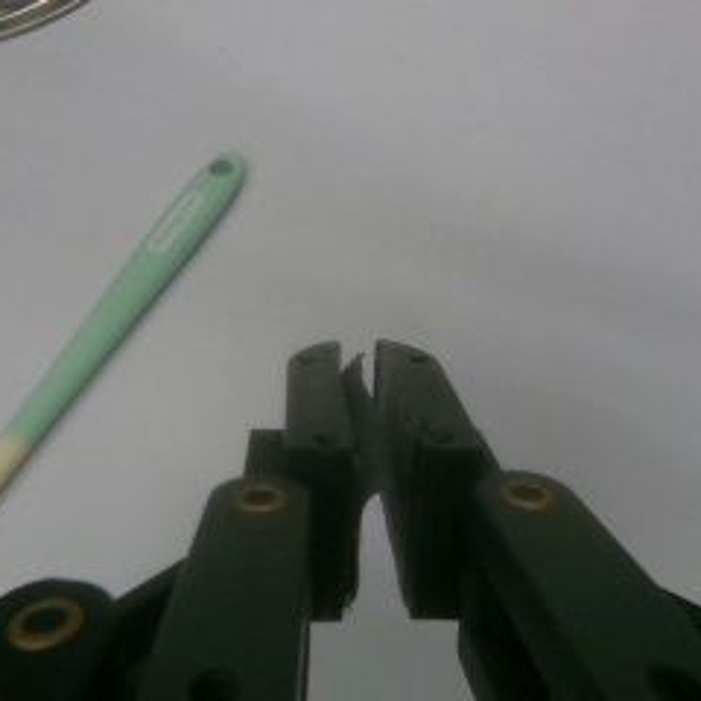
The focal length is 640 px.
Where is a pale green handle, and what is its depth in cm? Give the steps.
Position in the image: (194, 211)
Endpoints: (17, 439), (238, 156)
Span in pixels = sqrt((238 - 17)**2 + (439 - 156)**2) = 359 px
Physical span ~ 11.1 cm
Distance = focal length * physical span / span in pixels = 640 * 11.1 / 359 = 19.8 cm
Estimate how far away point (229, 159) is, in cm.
21.0
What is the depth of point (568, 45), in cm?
22.7
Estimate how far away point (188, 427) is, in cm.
17.3
